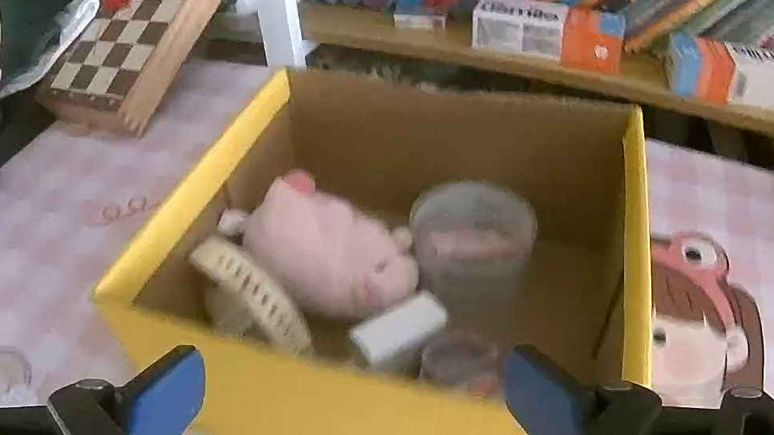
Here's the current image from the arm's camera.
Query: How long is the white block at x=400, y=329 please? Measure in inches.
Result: 2.1in
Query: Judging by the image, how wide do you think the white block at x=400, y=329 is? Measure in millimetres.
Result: 28mm
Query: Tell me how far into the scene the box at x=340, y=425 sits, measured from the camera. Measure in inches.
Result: 9.5in
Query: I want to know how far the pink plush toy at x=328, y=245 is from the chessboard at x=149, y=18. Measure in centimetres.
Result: 37.6cm
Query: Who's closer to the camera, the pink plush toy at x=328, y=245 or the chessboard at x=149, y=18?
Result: the pink plush toy
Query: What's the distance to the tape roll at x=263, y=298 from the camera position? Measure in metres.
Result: 0.296m
